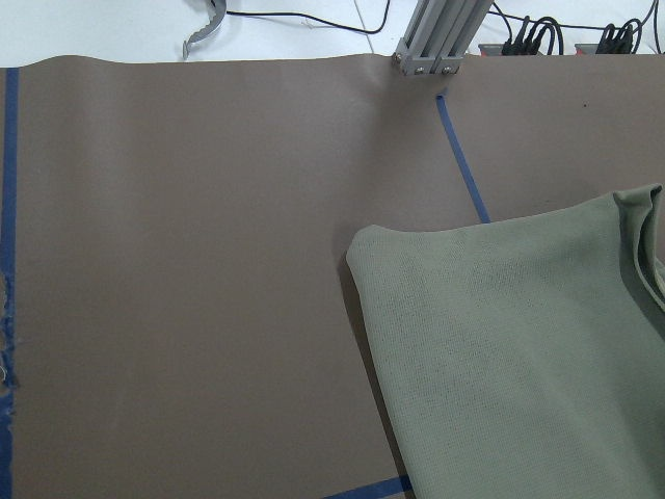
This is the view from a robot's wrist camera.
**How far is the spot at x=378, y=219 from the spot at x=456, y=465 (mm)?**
206

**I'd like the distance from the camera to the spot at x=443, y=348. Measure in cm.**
38.8

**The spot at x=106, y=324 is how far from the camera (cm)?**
34.5

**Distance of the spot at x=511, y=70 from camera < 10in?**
no

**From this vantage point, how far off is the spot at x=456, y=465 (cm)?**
34.7

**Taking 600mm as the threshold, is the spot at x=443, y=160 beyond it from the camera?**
no

